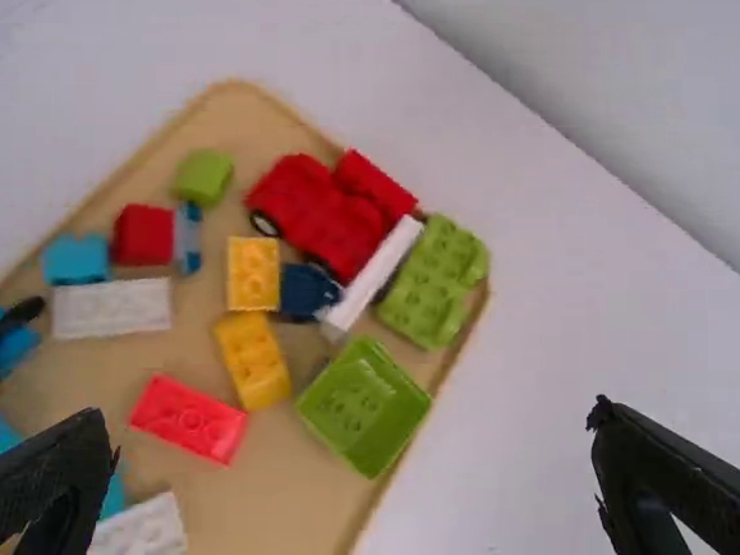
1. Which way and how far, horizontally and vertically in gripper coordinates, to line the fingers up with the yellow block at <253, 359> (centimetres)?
left: 6.1, down: 12.4
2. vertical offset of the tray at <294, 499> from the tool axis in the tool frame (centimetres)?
down: 20.2
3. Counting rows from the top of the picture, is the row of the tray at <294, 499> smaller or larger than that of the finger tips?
larger
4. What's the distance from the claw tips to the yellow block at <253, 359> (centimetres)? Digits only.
22.6
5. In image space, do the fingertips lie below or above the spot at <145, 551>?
above
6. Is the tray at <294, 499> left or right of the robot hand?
left
